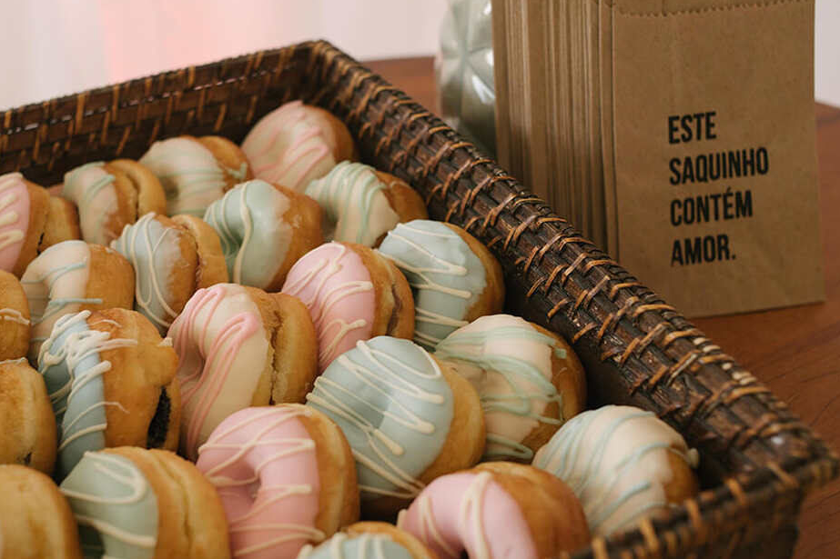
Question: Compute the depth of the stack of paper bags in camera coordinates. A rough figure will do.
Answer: 66 cm.

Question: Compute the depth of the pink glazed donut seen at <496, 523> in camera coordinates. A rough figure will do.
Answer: 49 cm.

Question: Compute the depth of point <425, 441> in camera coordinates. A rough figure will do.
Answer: 54 cm.

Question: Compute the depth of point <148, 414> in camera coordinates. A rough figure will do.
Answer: 56 cm.

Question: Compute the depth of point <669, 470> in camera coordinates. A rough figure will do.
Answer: 51 cm.

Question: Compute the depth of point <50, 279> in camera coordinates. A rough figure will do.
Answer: 65 cm.

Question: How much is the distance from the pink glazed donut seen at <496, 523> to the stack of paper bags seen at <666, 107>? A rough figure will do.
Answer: 24 cm.

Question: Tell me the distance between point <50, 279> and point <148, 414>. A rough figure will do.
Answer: 11 cm.

